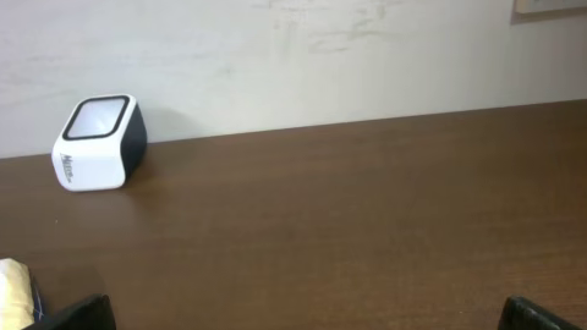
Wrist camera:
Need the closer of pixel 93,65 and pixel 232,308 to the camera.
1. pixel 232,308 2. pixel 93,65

1. pixel 232,308

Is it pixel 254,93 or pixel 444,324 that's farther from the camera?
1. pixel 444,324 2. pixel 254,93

2. pixel 254,93

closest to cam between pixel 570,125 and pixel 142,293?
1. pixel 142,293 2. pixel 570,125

1. pixel 142,293

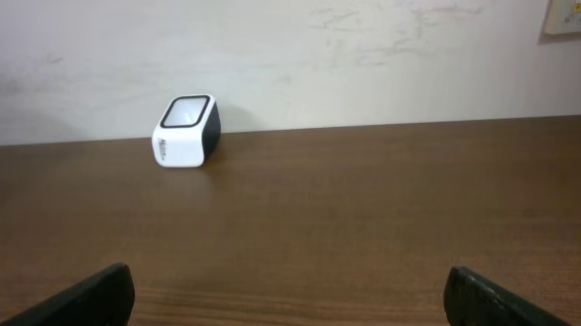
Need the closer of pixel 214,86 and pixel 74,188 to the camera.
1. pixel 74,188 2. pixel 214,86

1. pixel 74,188

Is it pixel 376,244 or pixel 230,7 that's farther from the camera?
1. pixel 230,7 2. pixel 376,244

1. pixel 230,7

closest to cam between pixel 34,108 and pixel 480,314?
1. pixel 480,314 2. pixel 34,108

1. pixel 480,314

